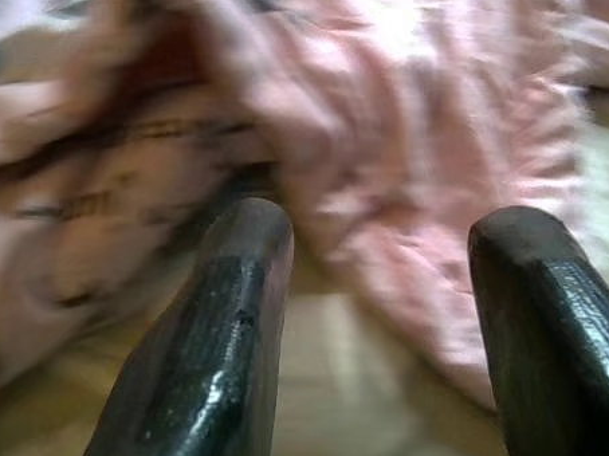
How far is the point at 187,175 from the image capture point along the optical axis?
0.268 m

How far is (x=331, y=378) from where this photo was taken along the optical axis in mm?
273

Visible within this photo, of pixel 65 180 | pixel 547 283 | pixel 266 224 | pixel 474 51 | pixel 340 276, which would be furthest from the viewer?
pixel 474 51

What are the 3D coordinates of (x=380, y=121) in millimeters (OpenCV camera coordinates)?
(42, -60, 301)

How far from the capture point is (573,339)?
61 mm

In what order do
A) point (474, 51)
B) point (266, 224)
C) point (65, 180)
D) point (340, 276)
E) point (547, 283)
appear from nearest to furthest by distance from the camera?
point (547, 283)
point (266, 224)
point (65, 180)
point (340, 276)
point (474, 51)

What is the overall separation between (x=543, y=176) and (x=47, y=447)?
29.9cm

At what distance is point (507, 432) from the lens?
0.083m

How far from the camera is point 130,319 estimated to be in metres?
0.279

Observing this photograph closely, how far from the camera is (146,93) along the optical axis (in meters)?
0.261

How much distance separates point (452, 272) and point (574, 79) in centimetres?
16.8

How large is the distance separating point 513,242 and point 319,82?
211 mm

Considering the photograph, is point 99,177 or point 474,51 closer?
point 99,177

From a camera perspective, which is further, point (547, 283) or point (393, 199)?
point (393, 199)

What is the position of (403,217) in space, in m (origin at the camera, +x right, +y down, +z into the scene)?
(0.056, -0.006, 0.306)

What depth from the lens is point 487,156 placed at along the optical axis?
315mm

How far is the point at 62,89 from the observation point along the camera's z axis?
0.246m

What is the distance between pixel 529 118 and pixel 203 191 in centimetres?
20.9

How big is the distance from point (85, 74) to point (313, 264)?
0.477ft

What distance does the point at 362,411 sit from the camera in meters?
0.269

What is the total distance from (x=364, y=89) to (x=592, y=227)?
0.177 metres

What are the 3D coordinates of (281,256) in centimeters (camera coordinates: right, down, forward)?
(-0.4, 0.4, 8.9)

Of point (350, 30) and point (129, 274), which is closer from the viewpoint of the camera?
point (129, 274)
